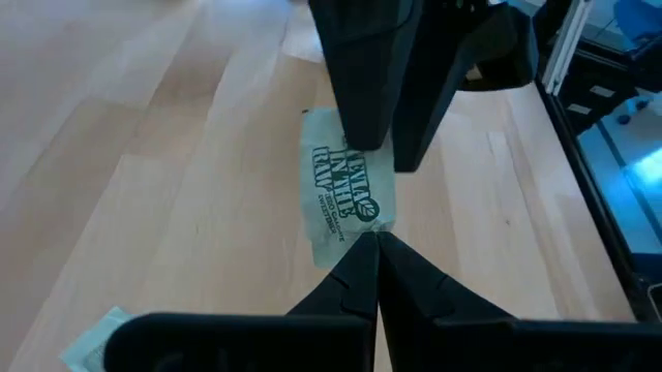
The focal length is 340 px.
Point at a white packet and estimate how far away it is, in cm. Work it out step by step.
Location: (345, 175)
Endpoints: (300, 188), (394, 188)
Apparent span = 394 − 300 = 94 px
Actual span ≈ 3.3 cm
Depth = focal length × actual span / apparent span = 340 × 3.3 / 94 = 11.9 cm
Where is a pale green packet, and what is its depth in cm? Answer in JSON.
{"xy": [81, 357], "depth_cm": 18.3}
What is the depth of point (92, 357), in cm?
18.4
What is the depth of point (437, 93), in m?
0.13
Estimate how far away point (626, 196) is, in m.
2.11
